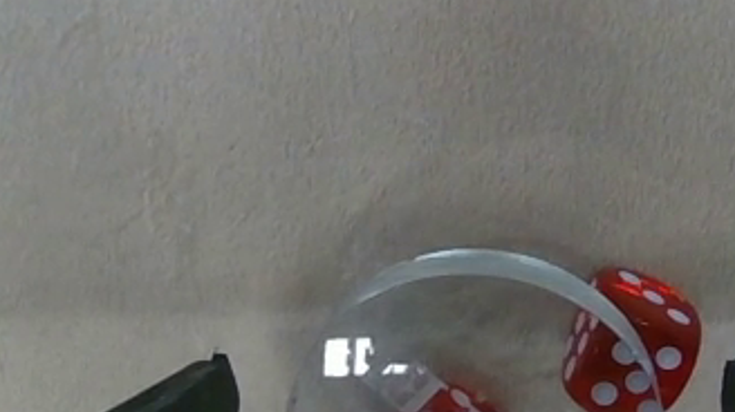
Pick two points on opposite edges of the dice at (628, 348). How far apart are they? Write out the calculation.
Physical span ≈ 2.0 cm
Opposite edges: (572, 326), (688, 373)
Span in pixels = sqrt((688 - 572)^2 + (373 - 326)^2) = 125 px
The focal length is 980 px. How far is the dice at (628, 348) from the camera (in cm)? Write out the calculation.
Distance from the camera = focal length * physical span / span in pixels = 980 * 2.0 / 125 = 15.7 cm
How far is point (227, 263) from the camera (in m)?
0.17
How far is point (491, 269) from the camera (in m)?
0.16
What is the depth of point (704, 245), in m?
0.16
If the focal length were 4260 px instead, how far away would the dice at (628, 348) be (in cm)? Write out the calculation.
Distance from the camera = focal length * physical span / span in pixels = 4260 * 2.0 / 125 = 68.2 cm
